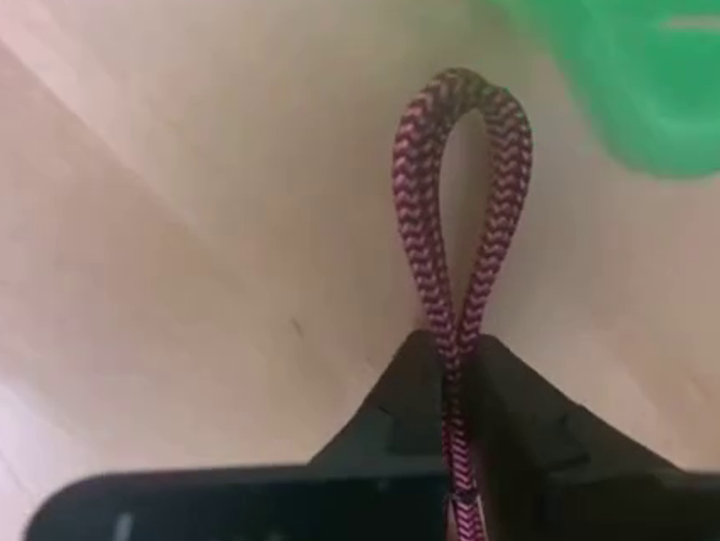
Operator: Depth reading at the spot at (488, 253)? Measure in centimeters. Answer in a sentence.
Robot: In camera coordinates, the spot at (488, 253) has a depth of 9.7 centimeters.
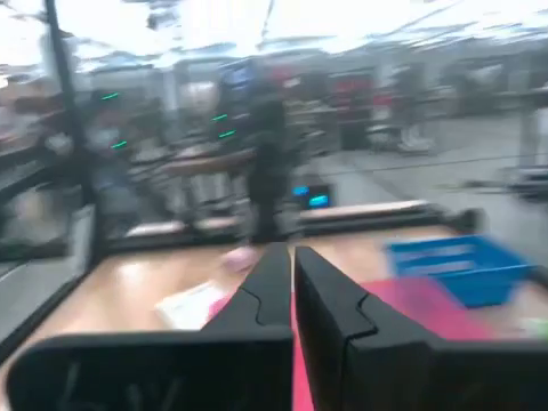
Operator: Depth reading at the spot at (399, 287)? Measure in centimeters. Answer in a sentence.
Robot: In camera coordinates, the spot at (399, 287) has a depth of 43.6 centimeters.
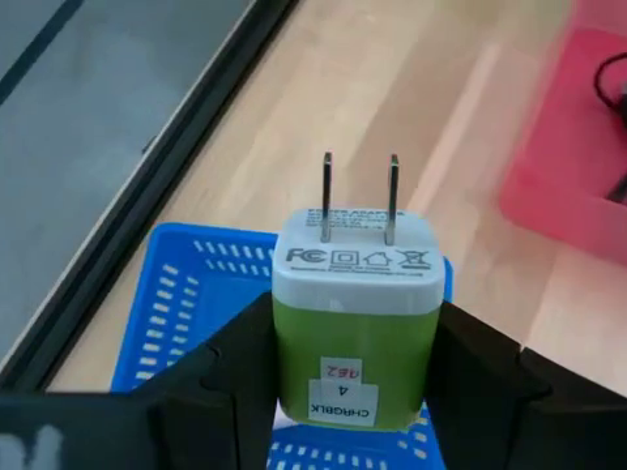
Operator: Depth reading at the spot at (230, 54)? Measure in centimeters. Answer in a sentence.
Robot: In camera coordinates, the spot at (230, 54) has a depth of 30.2 centimeters.
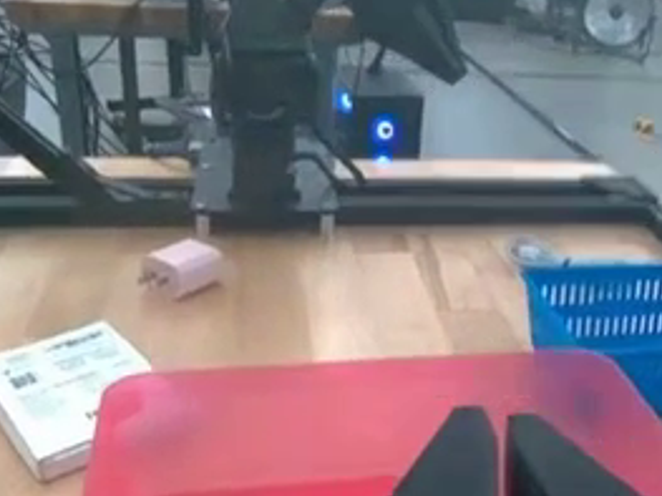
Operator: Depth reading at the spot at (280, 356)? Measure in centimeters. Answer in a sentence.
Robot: In camera coordinates, the spot at (280, 356) has a depth of 54.3 centimeters.
